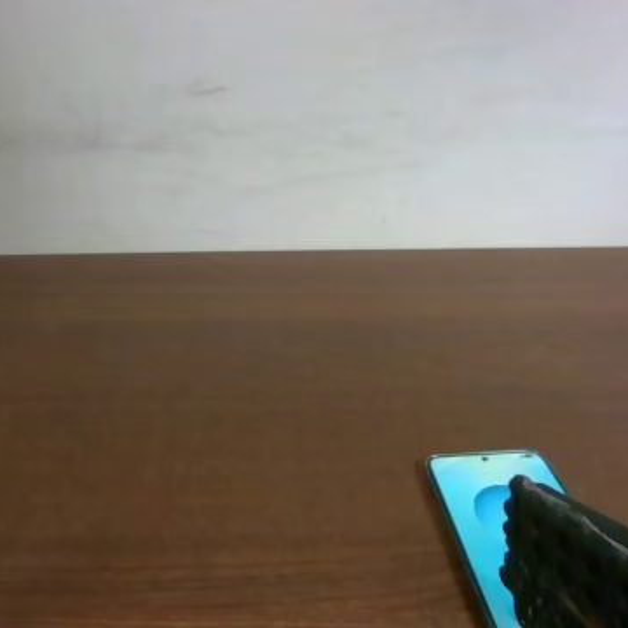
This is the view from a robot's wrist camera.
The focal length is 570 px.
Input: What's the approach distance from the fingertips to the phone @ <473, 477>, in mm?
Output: 177 millimetres more.
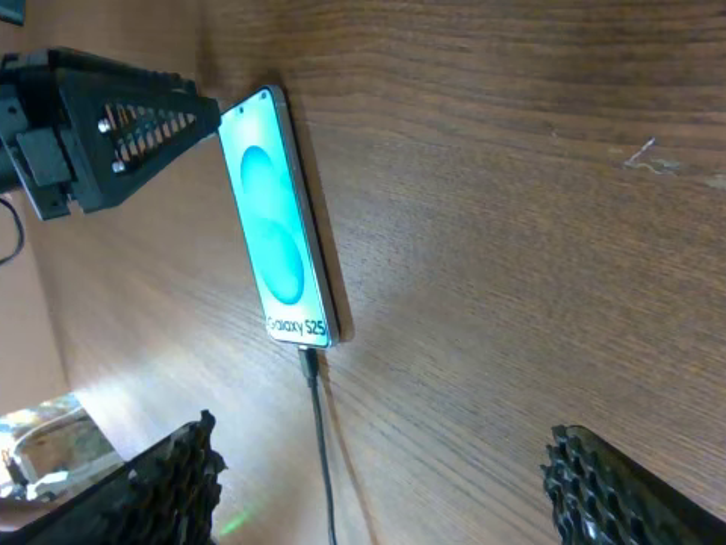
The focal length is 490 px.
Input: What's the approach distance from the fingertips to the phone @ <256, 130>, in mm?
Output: 211 millimetres more.
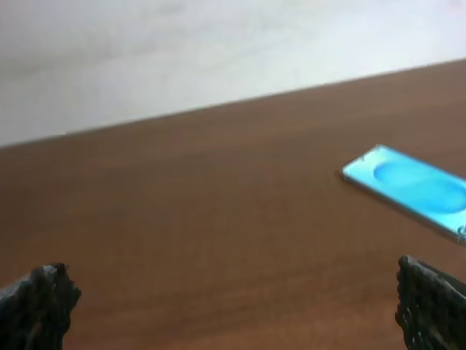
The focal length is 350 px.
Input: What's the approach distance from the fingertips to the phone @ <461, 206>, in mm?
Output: 190 millimetres more.
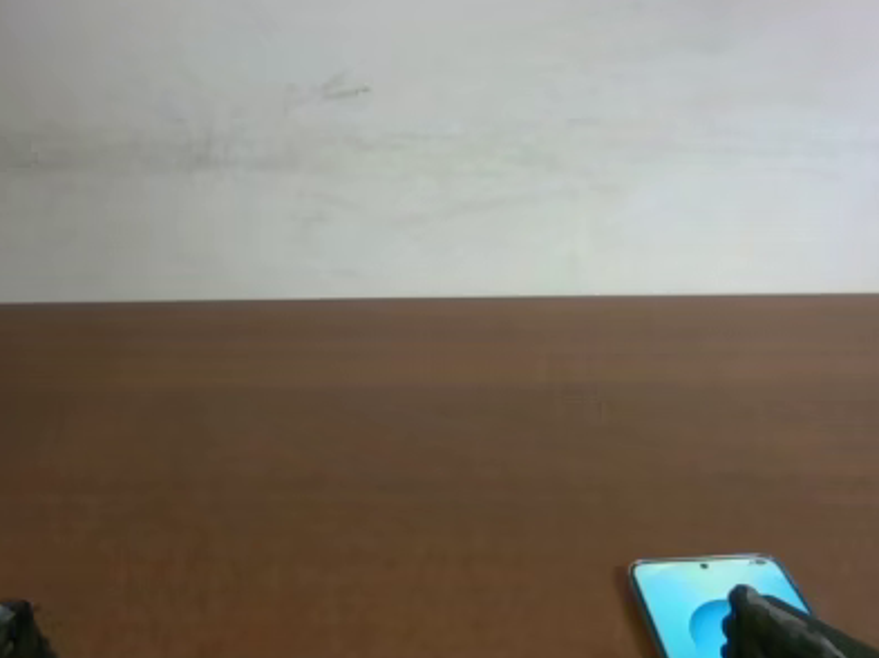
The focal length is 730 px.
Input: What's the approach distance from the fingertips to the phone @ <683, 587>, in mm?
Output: 177 millimetres more.
